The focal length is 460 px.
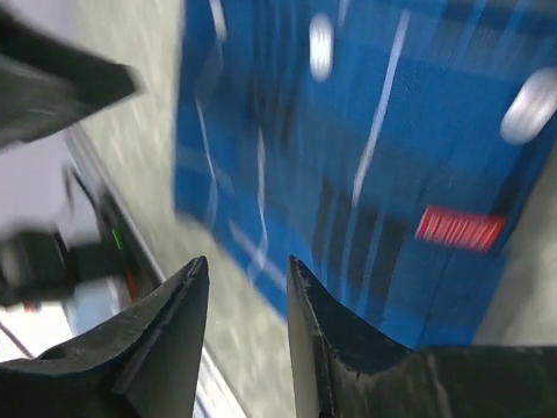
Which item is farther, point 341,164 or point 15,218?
point 15,218

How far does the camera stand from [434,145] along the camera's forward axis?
0.485 feet

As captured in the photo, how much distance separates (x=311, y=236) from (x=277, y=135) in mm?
48

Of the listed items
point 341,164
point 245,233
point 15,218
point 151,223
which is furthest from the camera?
point 15,218

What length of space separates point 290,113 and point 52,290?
38.0 cm

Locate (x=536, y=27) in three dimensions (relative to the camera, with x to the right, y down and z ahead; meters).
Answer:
(0.067, -0.047, 0.120)

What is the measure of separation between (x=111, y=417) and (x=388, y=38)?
0.135 meters

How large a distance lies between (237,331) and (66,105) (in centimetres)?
23.6

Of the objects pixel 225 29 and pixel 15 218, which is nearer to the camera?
pixel 225 29

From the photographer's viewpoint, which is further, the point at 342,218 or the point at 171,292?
the point at 342,218

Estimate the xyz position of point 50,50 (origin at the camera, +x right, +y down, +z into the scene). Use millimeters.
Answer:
(-116, -80, 226)

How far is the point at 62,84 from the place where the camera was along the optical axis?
0.174 meters

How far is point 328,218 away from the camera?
193 millimetres

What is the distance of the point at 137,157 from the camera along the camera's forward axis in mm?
476

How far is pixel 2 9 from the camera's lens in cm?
23.1

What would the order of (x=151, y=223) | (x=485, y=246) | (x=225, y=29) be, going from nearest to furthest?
1. (x=485, y=246)
2. (x=225, y=29)
3. (x=151, y=223)

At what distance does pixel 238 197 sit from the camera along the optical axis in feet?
0.834

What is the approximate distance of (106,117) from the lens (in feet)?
1.780

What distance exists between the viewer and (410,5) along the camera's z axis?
0.141 meters

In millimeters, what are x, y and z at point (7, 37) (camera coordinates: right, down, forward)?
(-138, -87, 226)

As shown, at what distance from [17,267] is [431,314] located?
416mm

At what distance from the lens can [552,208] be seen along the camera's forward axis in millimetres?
155

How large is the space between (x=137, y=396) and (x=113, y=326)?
20 mm
